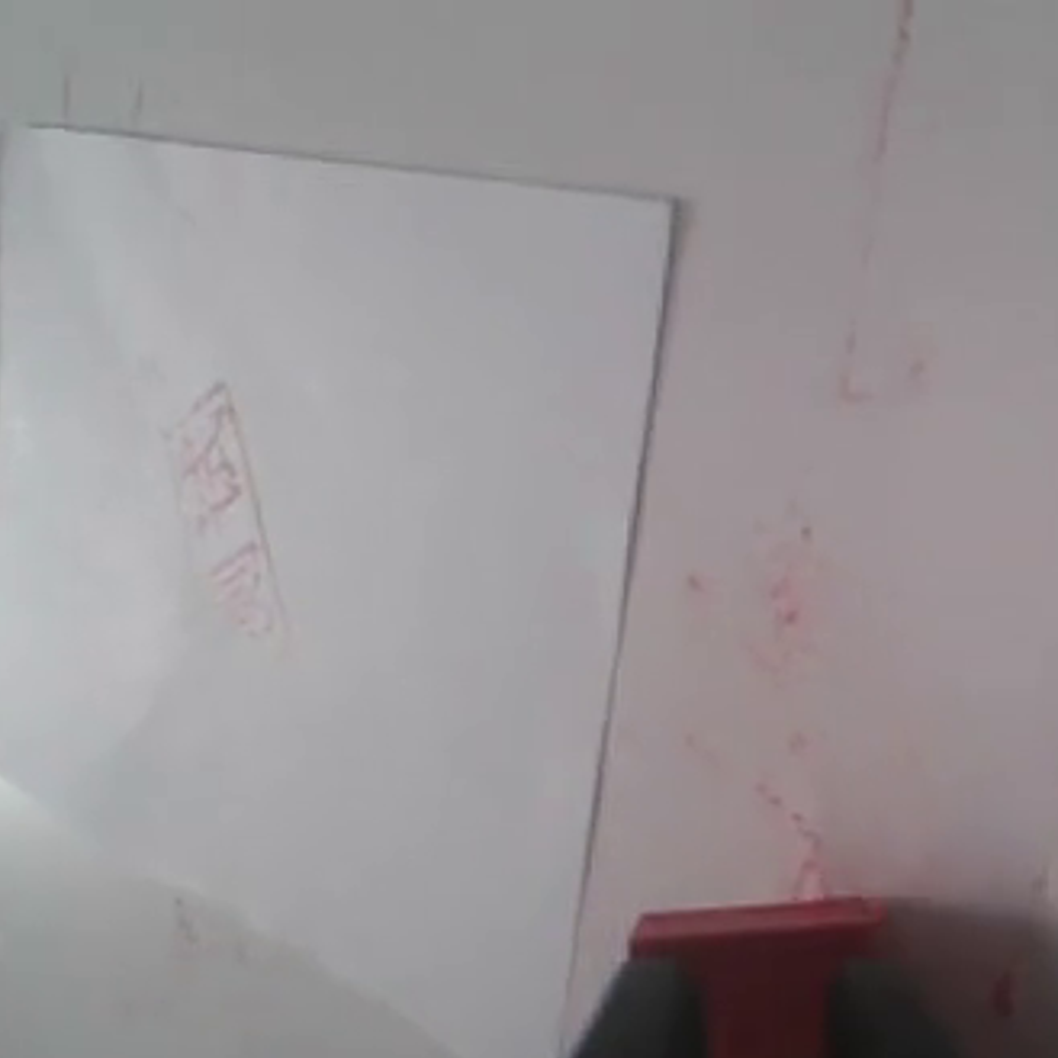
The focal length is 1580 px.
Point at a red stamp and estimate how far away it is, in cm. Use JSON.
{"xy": [207, 448], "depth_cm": 22.0}
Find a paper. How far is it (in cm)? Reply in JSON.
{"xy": [316, 410], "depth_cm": 20.3}
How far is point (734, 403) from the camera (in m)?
0.159
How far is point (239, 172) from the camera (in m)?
0.213
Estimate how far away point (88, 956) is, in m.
0.249
